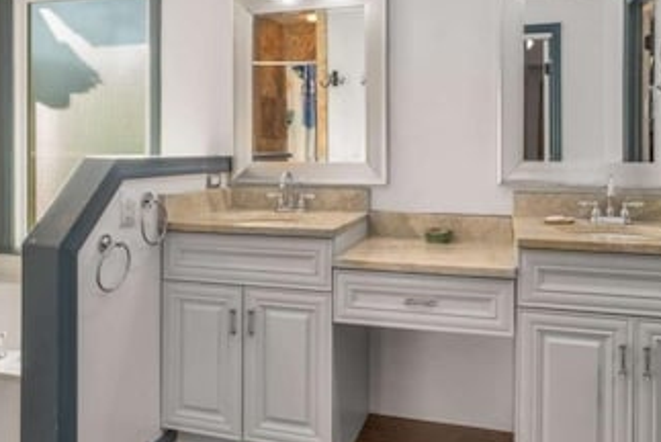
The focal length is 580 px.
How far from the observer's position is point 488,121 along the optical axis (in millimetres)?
2484

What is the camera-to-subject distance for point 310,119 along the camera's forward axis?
107 inches

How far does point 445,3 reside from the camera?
2.47 meters

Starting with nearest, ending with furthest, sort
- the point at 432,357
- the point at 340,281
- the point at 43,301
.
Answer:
the point at 43,301, the point at 340,281, the point at 432,357

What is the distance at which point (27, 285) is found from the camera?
1.83 m

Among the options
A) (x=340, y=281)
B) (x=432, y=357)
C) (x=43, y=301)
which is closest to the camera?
(x=43, y=301)

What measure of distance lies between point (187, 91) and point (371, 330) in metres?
1.47

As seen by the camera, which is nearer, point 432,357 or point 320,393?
point 320,393

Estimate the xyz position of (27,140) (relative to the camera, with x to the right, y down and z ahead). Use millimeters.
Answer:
(-1708, -468, 3259)

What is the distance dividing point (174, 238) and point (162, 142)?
0.83 m

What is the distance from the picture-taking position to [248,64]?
2758mm

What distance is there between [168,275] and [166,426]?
1.93 ft

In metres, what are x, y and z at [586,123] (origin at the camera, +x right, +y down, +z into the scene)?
(1.07, -0.41, 2.40)

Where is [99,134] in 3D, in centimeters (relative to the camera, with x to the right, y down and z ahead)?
(-128, -49, 319)

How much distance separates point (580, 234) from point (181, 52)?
2030mm

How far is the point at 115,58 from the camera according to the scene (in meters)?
3.08

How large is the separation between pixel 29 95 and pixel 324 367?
91.5 inches

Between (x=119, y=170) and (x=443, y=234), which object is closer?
(x=119, y=170)

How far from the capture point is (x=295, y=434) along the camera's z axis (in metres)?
2.28

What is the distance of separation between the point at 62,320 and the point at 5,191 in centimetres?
183

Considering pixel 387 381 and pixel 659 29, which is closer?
pixel 659 29

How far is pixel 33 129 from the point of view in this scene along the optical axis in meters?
3.26

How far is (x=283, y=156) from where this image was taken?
9.12 feet
